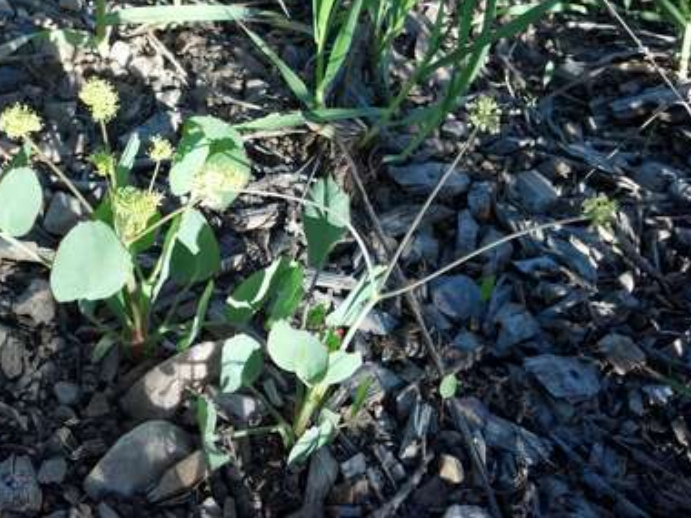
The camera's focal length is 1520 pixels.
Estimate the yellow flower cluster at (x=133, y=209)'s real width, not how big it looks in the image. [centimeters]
2.3 cm
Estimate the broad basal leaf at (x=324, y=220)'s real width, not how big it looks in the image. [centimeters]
2.2 cm
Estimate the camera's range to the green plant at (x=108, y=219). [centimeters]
75.2 cm
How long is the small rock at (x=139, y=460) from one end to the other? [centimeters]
5.4 cm
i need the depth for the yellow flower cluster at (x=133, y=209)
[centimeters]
69.1 cm
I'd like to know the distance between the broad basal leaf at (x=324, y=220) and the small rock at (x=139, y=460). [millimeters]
149 mm
